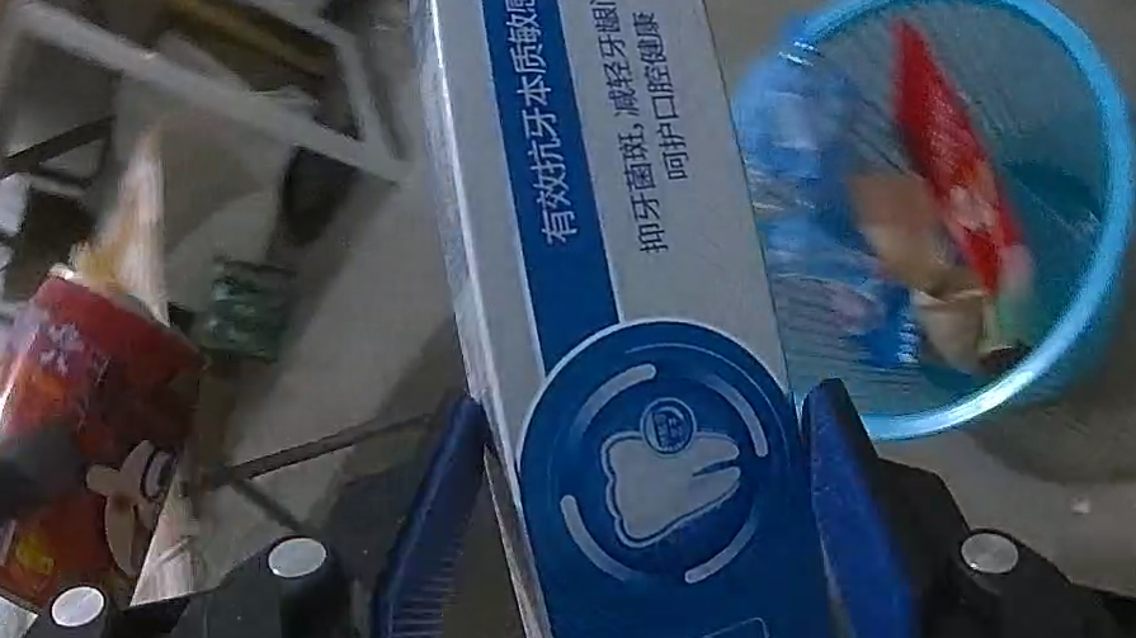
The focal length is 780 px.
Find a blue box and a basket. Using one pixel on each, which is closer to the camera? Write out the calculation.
Blue box: at (599, 240), depth ~ 11.5 cm
Basket: at (1051, 119), depth ~ 43.8 cm
Compare the depths: 11.5 < 43.8
Closer: blue box
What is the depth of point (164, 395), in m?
0.169
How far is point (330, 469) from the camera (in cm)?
113.4
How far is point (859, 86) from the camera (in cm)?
48.0
